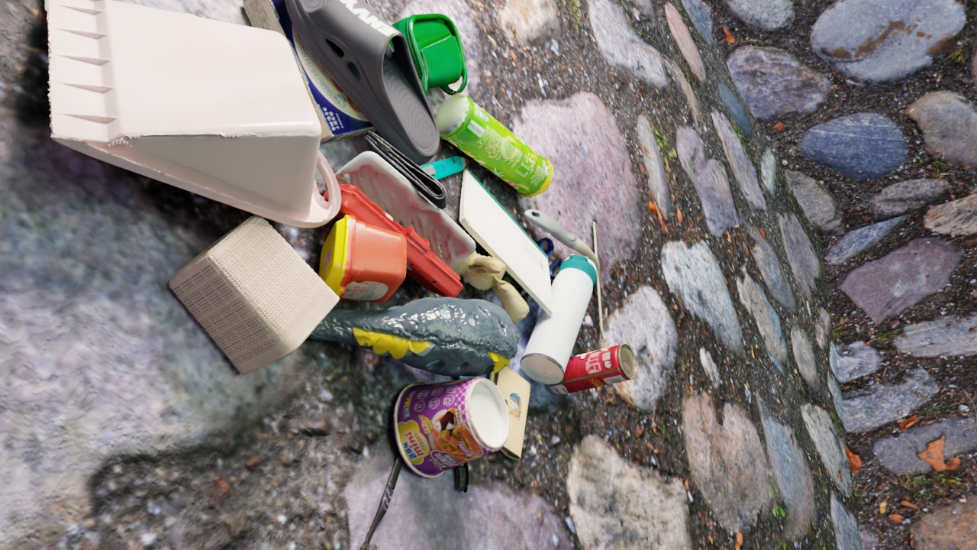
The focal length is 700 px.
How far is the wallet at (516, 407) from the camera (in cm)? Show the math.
Edges: (507, 366), (519, 458)
True size across the view: about 12.6 cm
Size in the image = sqrt((519 - 507)^2 + (458 - 366)^2) = 93 px
Distance = focal length * true size / size in the image = 700 * 12.6 / 93 = 94.8 cm
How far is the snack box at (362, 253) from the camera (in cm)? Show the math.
Edges: (319, 259), (406, 259)
True size across the view: about 9.3 cm
Size in the image = 406 - 319 = 87 px
Distance = focal length * true size / size in the image = 700 * 9.3 / 87 = 74.8 cm
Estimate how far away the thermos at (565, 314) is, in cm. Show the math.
Edges: (583, 255), (537, 382)
True size across the view: about 20.8 cm
Size in the image = sqrt((583 - 537)^2 + (382 - 255)^2) = 135 px
Distance = focal length * true size / size in the image = 700 * 20.8 / 135 = 107.9 cm
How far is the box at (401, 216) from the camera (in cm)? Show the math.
Edges: (336, 172), (462, 288)
True size across the view: about 20.6 cm
Size in the image = sqrt((462 - 336)^2 + (288 - 172)^2) = 171 px
Distance = focal length * true size / size in the image = 700 * 20.6 / 171 = 84.3 cm
